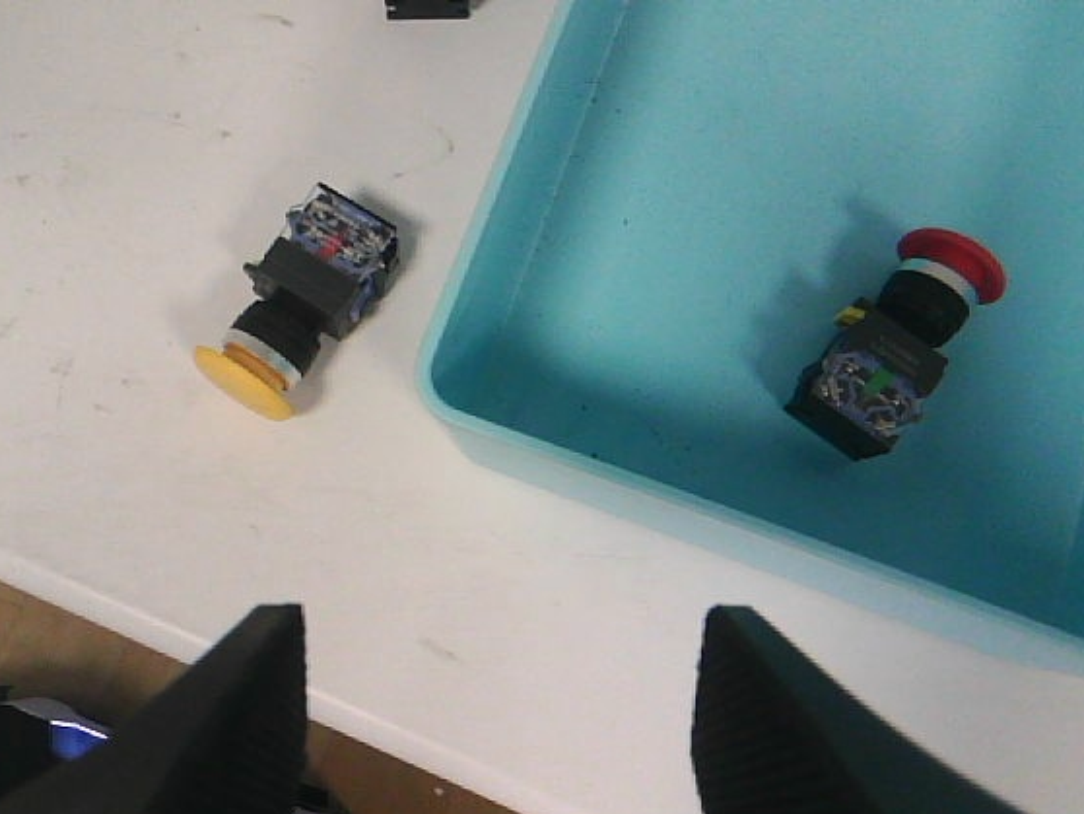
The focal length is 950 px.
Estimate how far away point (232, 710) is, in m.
0.086
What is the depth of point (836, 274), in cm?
35.6
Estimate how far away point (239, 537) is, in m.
0.332
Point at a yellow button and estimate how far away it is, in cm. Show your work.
Pixel: (216, 364)
Opposite edges: (194, 351), (288, 417)
Size in pixels = √((288 - 194)² + (417 - 351)²) = 115 px
Actual size ≈ 3.8 cm
Distance = focal length × actual size / size in pixels = 950 × 3.8 / 115 = 31.4 cm
